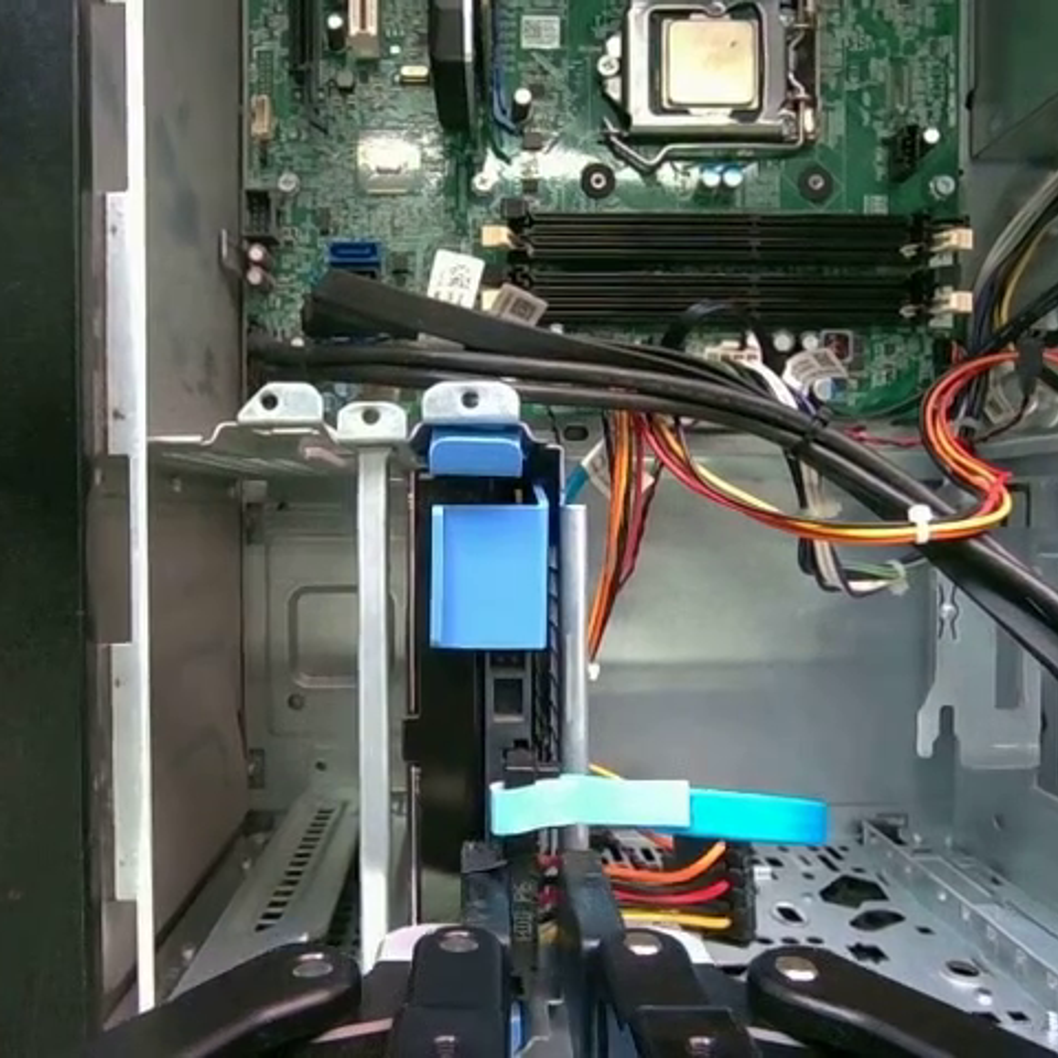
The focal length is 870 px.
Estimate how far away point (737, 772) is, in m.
0.32
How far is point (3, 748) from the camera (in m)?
0.14
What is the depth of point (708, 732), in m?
0.32
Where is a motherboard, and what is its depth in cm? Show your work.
Location: (638, 159)
Endpoints: (245, 208), (957, 208)
Span in pixels = 957 - 245 = 712 px
Physical span ~ 24.3 cm
Distance from the camera = focal length * physical span / span in pixels = 870 * 24.3 / 712 = 29.7 cm
